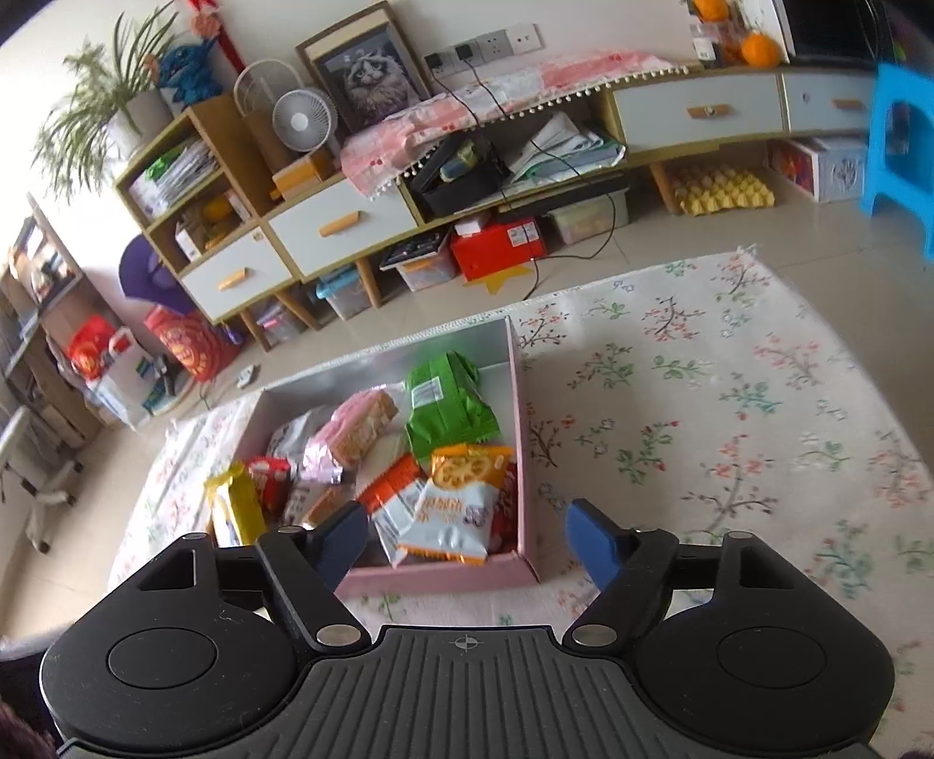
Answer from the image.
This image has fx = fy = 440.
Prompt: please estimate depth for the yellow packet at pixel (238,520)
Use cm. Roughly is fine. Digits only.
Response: 27

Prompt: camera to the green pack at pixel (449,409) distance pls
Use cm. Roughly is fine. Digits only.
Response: 27

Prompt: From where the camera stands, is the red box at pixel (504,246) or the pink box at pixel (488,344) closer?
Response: pink box

